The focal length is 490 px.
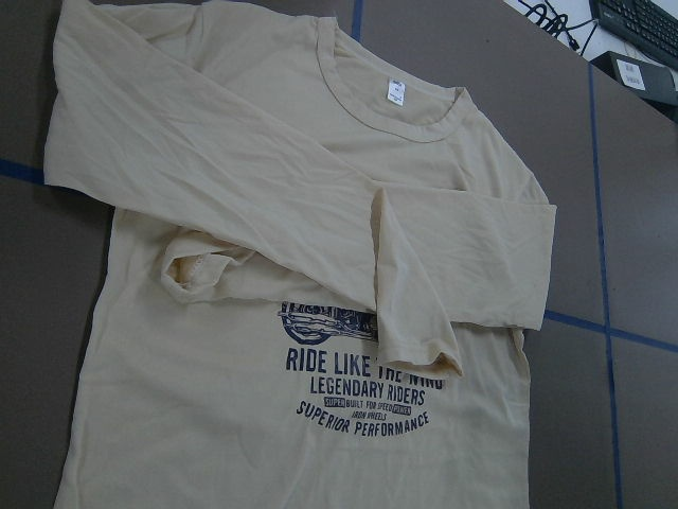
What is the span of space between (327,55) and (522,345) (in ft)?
1.13

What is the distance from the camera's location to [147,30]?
367mm

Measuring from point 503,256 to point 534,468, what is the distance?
214 millimetres

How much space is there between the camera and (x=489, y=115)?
572mm

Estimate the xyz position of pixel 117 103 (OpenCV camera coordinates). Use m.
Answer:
(-0.155, -0.107, 0.343)

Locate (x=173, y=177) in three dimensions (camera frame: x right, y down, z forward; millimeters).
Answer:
(-119, -57, 353)

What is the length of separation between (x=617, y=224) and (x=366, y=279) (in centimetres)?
44.1

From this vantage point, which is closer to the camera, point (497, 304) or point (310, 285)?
point (310, 285)

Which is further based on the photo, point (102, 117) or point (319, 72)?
point (319, 72)

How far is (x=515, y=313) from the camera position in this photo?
506mm

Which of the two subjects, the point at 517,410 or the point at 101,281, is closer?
the point at 101,281

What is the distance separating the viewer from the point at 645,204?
2.394 ft

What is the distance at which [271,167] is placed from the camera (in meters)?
0.40

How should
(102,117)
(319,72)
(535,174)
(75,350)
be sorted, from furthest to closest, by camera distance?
(535,174) > (319,72) > (102,117) > (75,350)

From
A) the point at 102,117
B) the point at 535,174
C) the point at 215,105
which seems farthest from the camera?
the point at 535,174

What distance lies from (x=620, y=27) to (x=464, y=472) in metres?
1.01

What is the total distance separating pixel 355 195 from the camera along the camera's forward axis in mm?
439

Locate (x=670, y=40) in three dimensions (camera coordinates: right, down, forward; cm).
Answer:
(77.7, -50.9, 115.0)

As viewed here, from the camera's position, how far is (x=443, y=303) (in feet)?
1.53

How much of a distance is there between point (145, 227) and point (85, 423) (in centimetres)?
12.9

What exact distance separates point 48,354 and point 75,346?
0.049 ft

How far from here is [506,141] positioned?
58.0 cm

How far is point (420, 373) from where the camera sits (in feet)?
1.41
